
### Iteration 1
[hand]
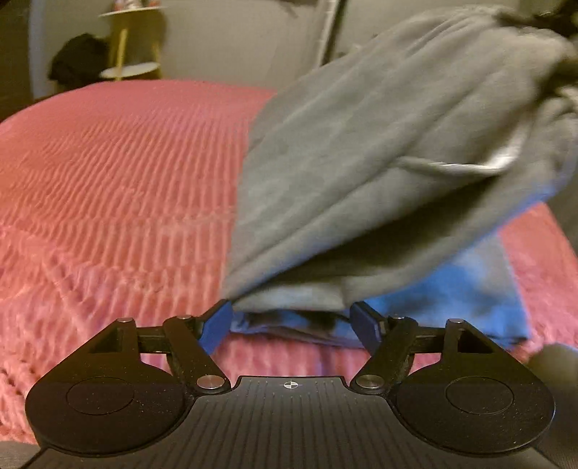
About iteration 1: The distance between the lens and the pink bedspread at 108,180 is 11 inches.

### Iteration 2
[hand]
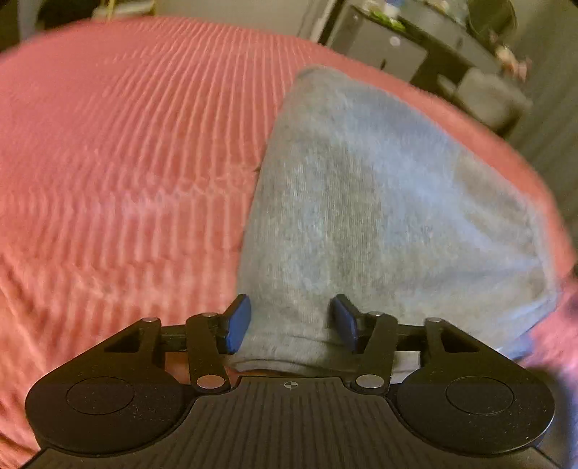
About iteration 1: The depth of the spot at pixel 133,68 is 49 inches.
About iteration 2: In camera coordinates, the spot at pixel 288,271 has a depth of 6 inches.
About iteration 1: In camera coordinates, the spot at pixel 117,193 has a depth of 10 inches.
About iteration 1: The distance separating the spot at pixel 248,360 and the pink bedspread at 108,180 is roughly 11 inches.
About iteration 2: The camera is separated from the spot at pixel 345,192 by 7 inches.
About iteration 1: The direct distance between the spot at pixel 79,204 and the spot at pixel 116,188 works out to 2 inches.
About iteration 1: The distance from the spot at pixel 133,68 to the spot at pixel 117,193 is 66 inches.
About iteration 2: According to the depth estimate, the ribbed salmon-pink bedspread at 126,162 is 7 inches from the camera.
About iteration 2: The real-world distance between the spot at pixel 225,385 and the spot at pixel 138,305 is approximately 4 inches.
